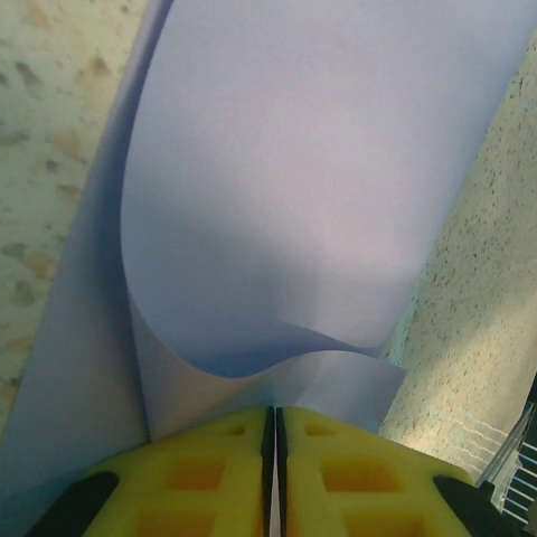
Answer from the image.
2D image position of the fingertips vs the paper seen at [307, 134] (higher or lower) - lower
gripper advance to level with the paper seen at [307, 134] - 0.017 m
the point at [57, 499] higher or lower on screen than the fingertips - lower
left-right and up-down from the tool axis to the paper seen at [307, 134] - right: 0.006 m; up: 0.058 m
